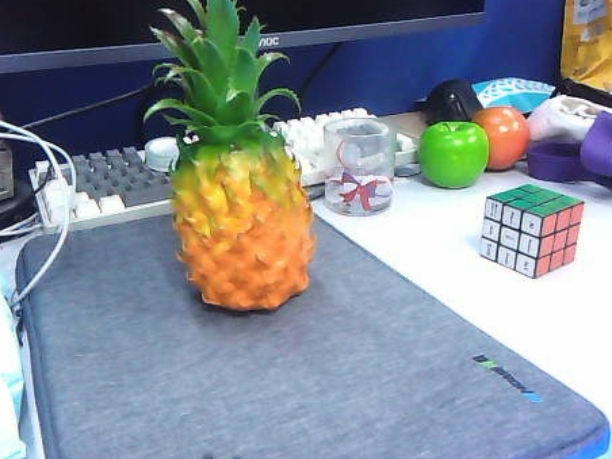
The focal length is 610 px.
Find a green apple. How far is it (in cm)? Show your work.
Pixel: (454, 146)
Edges: (419, 155), (488, 155)
Apparent size = 488 − 419 = 69 px
Actual size ≈ 7.7 cm
Distance from the camera = focal length × actual size / apparent size = 610 × 7.7 / 69 = 68.1 cm
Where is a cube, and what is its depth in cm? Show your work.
Pixel: (530, 234)
Edges: (522, 272), (537, 187)
Apparent size = √((537 − 522)² + (272 − 187)²) = 86 px
Actual size ≈ 7.9 cm
Distance from the camera = focal length × actual size / apparent size = 610 × 7.9 / 86 = 56.0 cm
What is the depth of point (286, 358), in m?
0.390
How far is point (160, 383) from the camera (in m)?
0.371
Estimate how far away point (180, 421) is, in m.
0.337
